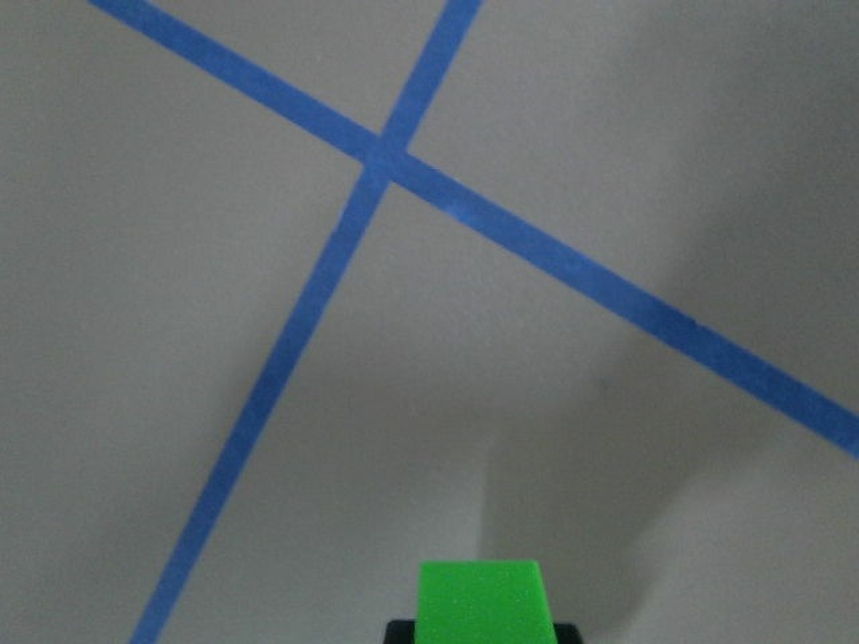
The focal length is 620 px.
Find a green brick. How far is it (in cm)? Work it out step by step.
Location: (473, 603)
Endpoints: (419, 602), (546, 602)
Apparent size = 546 − 419 = 127 px
Physical size ≈ 3.0 cm
Distance from the camera = focal length × physical size ÷ apparent size = 620 × 3.0 ÷ 127 = 14.6 cm
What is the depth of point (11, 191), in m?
0.233
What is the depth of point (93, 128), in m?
0.221
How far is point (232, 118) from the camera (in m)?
0.208
